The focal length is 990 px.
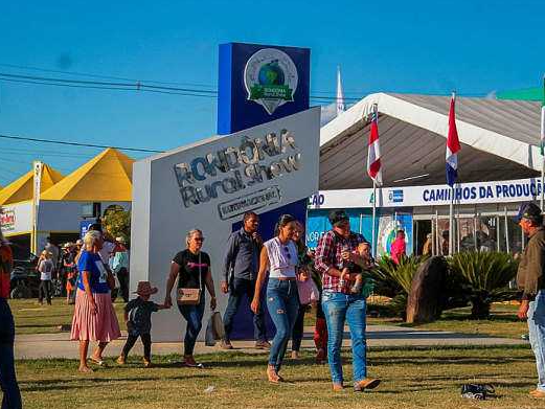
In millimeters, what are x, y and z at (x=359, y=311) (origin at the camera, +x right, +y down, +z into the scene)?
(823, 1012, 9371)

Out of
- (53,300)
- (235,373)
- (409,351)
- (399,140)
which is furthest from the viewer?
(399,140)

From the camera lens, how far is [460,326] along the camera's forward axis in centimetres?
1825

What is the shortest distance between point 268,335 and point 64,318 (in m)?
7.09

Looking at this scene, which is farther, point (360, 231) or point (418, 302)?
point (360, 231)

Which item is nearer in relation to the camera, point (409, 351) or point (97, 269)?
point (97, 269)

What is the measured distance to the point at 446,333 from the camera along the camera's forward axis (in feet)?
55.3

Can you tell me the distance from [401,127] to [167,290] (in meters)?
24.1

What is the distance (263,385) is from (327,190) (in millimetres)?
28651

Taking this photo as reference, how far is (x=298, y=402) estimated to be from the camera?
8715 mm

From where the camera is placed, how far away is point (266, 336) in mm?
13895

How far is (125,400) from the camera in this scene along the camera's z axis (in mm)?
8903

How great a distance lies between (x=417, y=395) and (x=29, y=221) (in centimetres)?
4534

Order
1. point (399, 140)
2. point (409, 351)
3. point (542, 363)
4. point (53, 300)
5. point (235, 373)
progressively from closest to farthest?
point (542, 363) → point (235, 373) → point (409, 351) → point (53, 300) → point (399, 140)

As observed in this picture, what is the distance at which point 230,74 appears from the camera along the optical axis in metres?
15.2

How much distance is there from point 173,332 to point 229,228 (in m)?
1.85

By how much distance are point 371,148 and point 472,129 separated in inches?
203

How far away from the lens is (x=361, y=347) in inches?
369

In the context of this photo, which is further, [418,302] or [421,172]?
[421,172]

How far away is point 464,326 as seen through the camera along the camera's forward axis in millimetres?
18239

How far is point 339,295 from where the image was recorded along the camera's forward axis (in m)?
9.38

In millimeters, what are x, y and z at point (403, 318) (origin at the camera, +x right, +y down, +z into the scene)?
(2724, 2376, 20609)

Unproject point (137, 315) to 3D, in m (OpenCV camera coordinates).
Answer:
(-1.61, 1.32, 11.72)
